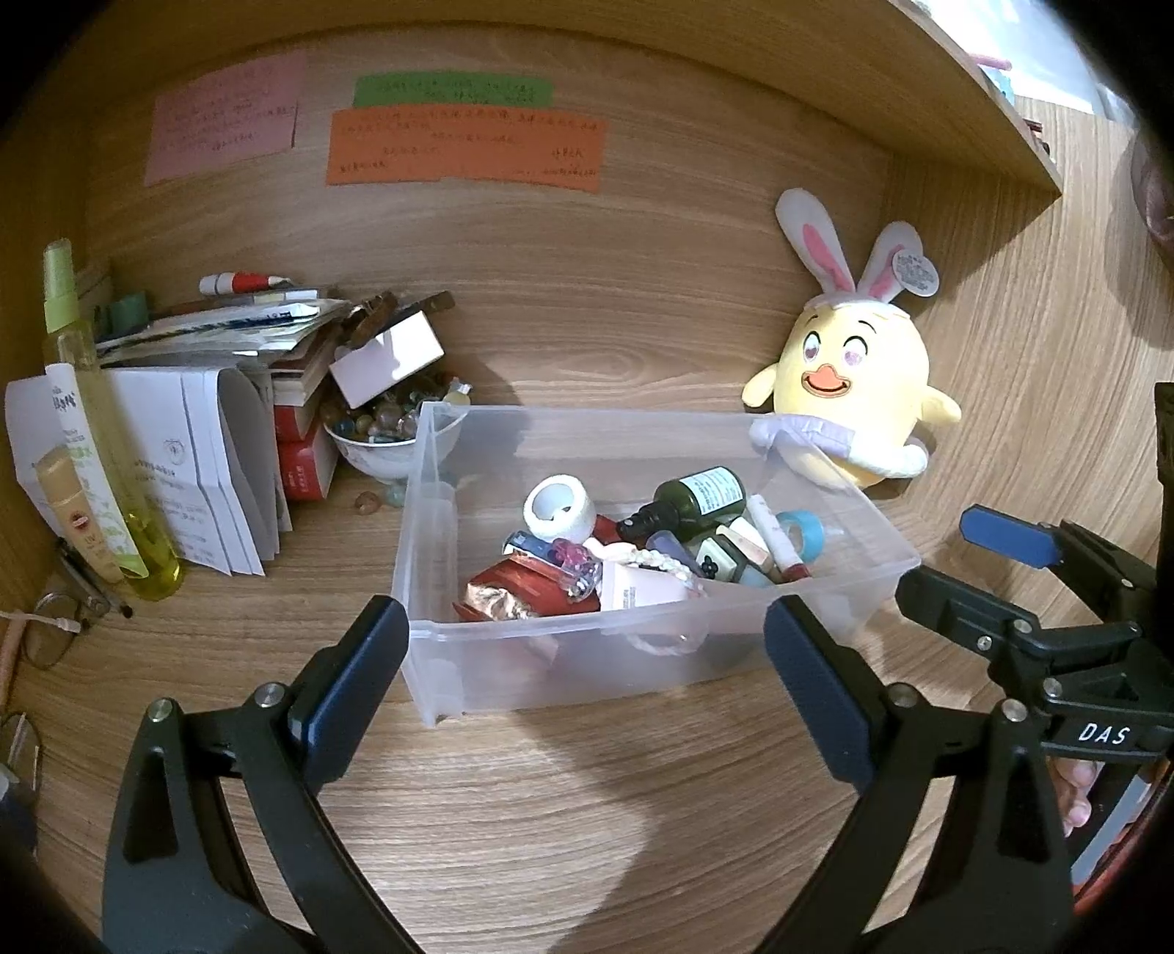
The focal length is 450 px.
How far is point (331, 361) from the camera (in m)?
0.265
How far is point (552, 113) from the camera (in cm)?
25.7
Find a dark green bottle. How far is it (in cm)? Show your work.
Location: (690, 505)
Opposite edges: (671, 480), (689, 539)
Size in the image = sqrt((689 - 671)**2 + (539 - 480)**2) = 62 px
Real size ~ 3.9 cm
Depth = focal length * real size / size in the image = 450 * 3.9 / 62 = 28.3 cm
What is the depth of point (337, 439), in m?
0.260
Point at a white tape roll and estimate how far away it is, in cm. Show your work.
Location: (560, 508)
Opposite edges: (524, 505), (595, 510)
Size in the image = sqrt((595 - 524)**2 + (510 - 505)**2) = 71 px
Real size ~ 4.1 cm
Depth = focal length * real size / size in the image = 450 * 4.1 / 71 = 26.0 cm
